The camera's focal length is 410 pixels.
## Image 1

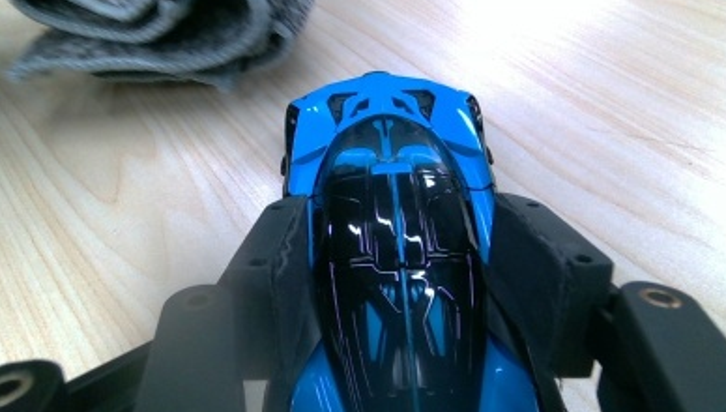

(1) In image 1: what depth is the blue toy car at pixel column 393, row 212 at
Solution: I'd say 8.8 centimeters.
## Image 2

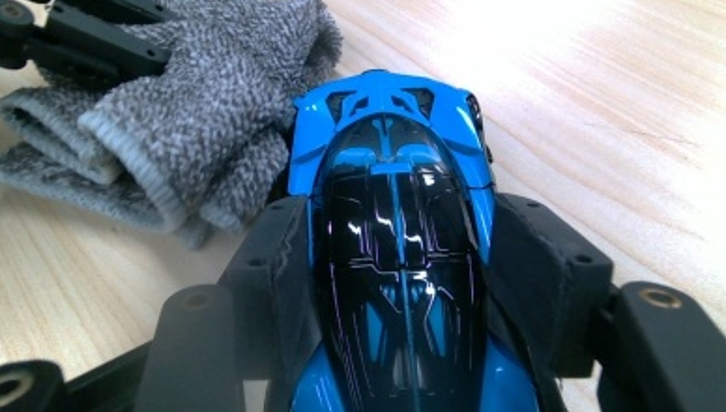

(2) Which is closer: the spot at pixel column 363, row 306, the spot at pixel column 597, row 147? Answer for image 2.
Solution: The spot at pixel column 363, row 306, I think.
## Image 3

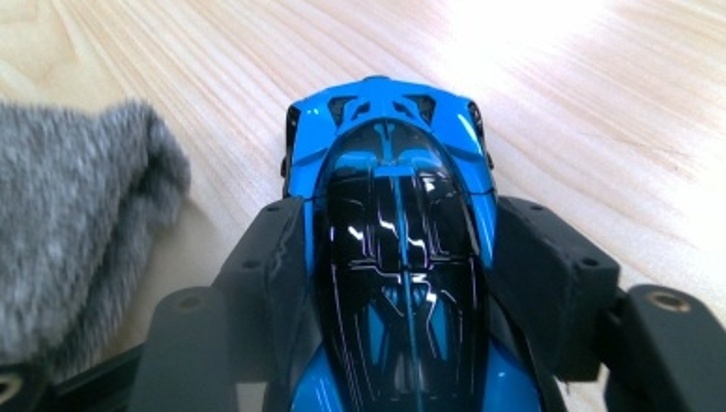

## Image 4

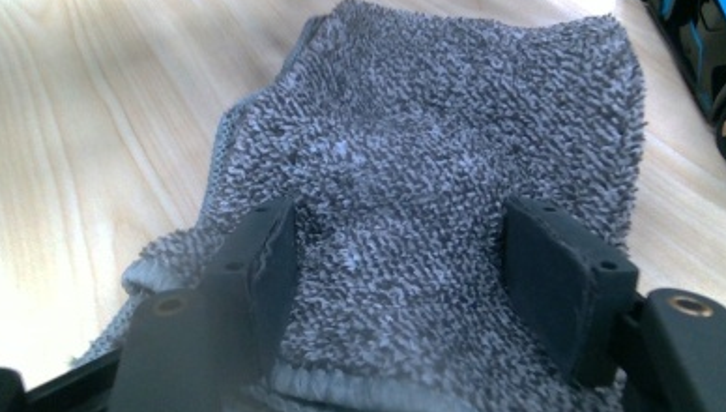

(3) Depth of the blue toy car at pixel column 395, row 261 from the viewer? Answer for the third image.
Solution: About 8.4 centimeters.
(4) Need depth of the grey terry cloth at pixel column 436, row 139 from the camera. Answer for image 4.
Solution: It's 9.9 centimeters away.
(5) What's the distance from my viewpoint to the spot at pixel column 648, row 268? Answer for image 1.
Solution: Estimated at 12.9 centimeters.
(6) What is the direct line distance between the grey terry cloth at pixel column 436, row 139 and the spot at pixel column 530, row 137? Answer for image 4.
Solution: Roughly 2.2 centimeters.
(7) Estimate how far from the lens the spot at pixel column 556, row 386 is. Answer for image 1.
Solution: Roughly 7.4 centimeters from the viewpoint.
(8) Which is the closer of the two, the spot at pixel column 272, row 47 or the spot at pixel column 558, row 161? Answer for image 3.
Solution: The spot at pixel column 558, row 161, it seems.
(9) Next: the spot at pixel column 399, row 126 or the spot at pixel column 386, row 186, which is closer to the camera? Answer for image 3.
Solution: The spot at pixel column 386, row 186 is closer to the camera.
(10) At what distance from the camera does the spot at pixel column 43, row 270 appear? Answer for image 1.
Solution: Looks like 13.8 centimeters.
